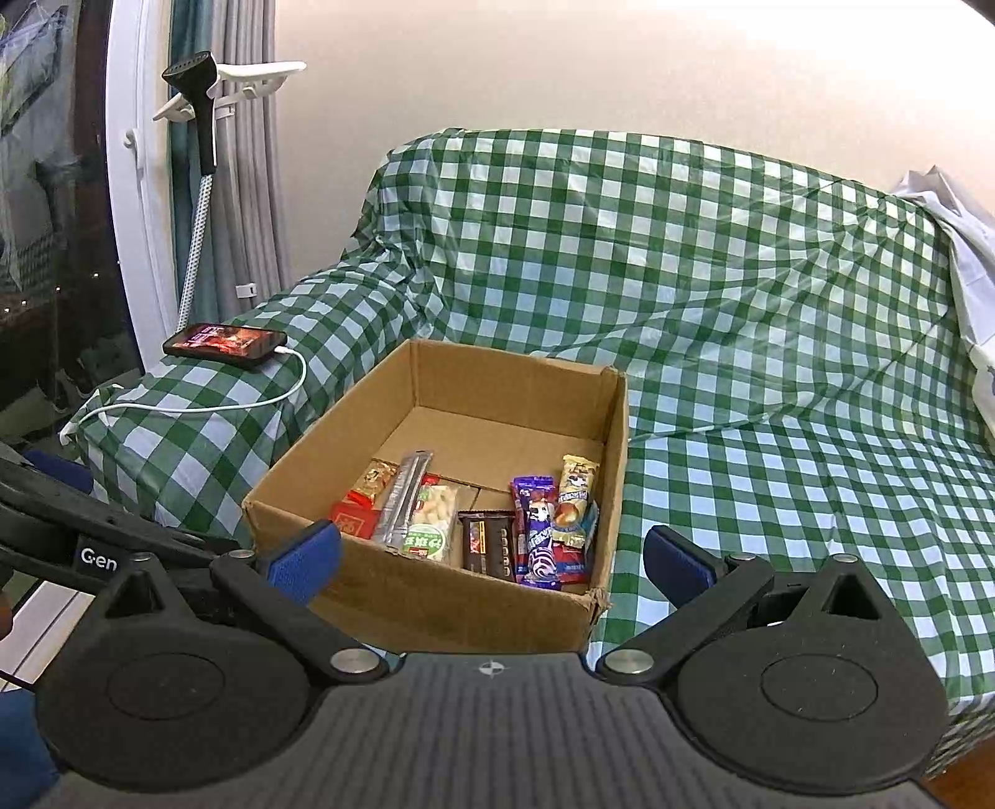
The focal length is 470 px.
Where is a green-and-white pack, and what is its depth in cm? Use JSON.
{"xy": [431, 523], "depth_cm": 41.5}
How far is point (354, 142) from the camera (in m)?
0.927
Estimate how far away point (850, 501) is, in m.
0.494
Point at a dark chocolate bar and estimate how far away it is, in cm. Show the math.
Location: (488, 539)
Opposite edges: (462, 546), (514, 546)
Size in the image = 514 - 462 = 52 px
True size ≈ 4.7 cm
Distance from the camera = focal length · true size / size in the image = 470 · 4.7 / 52 = 42.5 cm
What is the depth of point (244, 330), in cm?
50.8
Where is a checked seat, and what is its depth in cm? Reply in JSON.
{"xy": [777, 498], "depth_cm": 51.8}
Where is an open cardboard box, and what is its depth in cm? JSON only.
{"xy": [435, 598], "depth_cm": 29.9}
